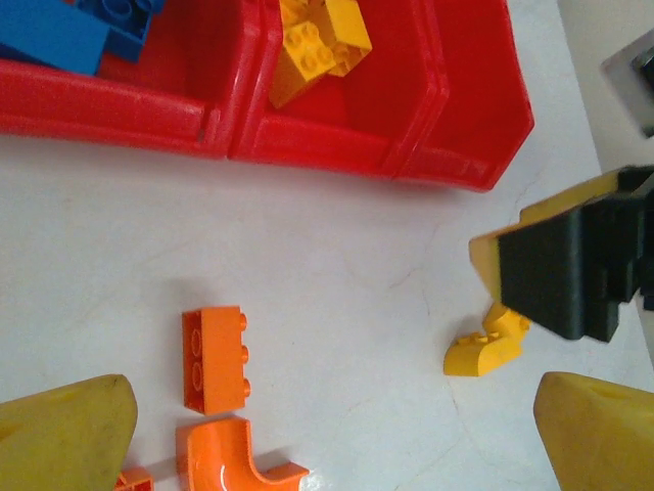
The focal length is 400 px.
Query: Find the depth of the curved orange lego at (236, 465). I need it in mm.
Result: Maybe 196 mm.
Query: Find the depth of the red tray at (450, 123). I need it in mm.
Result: Maybe 370 mm.
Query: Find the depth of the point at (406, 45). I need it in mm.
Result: Maybe 259 mm.
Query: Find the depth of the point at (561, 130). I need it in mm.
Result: Maybe 547 mm.
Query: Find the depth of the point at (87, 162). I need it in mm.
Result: Maybe 198 mm.
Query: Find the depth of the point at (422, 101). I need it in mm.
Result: Maybe 250 mm.
